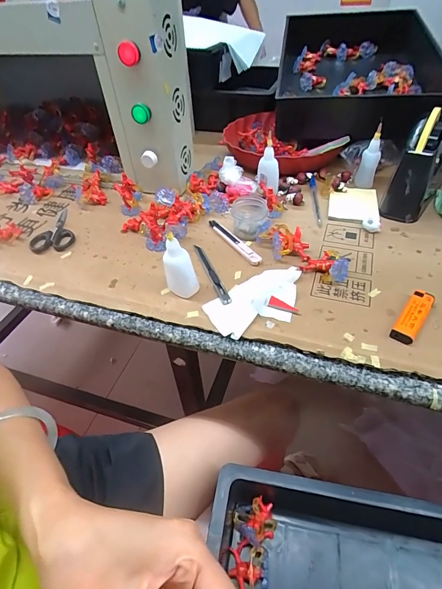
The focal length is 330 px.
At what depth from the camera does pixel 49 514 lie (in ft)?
0.61

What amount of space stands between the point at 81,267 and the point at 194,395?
0.37 meters

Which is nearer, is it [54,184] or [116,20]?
[116,20]

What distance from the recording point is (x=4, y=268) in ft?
1.63

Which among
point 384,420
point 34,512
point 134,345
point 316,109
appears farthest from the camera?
point 134,345

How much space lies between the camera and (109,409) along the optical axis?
0.96 m

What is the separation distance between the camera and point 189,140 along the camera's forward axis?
2.057ft

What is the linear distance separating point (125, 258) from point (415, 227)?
0.45 m

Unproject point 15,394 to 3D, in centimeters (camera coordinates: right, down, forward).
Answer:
(-20.0, 9.7, 32.5)

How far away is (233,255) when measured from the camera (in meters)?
0.48

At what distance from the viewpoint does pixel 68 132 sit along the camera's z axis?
0.77 metres

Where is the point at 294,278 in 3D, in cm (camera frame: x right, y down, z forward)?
(9.3, -2.0, 42.1)

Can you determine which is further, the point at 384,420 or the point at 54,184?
the point at 384,420

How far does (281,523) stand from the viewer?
0.46 meters

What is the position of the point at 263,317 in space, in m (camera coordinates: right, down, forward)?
(0.049, 0.027, 0.391)

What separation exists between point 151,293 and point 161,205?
17.9cm

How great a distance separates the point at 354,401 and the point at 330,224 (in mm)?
773

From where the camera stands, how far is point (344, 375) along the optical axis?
346 mm

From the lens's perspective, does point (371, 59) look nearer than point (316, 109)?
No

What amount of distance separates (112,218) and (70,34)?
277mm

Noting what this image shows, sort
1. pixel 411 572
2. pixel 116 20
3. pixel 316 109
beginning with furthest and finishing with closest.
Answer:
pixel 316 109 → pixel 116 20 → pixel 411 572

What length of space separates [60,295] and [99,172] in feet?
1.07

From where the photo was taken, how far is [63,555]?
16.8cm
